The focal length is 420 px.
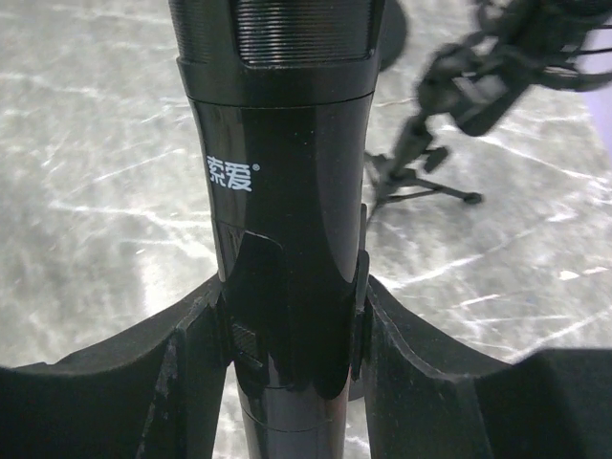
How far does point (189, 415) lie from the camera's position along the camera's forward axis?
9.3 centimetres

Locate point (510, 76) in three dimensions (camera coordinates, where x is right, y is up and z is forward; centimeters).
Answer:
(10.5, 7.9, 21.1)

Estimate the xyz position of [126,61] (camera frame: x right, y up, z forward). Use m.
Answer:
(-0.204, 0.191, 0.471)

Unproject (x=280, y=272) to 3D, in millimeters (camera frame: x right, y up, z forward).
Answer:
(-6, -10, 97)

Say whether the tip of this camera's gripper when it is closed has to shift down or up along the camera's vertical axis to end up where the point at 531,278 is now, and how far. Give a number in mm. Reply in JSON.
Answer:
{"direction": "down", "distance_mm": 31}

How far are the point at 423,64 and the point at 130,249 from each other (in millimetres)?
374

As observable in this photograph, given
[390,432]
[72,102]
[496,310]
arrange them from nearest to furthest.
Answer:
[390,432]
[496,310]
[72,102]

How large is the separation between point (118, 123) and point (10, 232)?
156 millimetres

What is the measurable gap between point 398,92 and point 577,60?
0.258 metres

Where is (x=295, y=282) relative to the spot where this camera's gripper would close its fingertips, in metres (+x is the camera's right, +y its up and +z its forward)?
(0.002, 0.005, -0.051)

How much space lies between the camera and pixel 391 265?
41.0cm

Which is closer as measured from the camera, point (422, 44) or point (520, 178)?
point (520, 178)

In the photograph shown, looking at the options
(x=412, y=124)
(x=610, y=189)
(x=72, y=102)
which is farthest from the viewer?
(x=72, y=102)

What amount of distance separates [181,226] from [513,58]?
1.077 feet

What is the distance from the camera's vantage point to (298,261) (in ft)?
0.314

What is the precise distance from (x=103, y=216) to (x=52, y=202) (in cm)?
5.9

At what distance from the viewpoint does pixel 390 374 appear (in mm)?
80

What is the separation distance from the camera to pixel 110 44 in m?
0.477

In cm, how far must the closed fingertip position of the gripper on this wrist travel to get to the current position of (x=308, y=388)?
4.2

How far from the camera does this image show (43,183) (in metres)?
0.437

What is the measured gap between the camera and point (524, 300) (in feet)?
1.312

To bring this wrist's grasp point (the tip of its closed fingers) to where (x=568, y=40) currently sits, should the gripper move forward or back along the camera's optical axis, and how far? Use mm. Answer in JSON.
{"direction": "forward", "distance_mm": 56}

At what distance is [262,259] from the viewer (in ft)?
0.314

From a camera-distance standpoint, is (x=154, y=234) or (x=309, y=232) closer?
(x=309, y=232)

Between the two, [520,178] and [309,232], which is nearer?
[309,232]

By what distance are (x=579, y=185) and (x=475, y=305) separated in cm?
17.3

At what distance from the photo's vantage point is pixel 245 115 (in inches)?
3.07
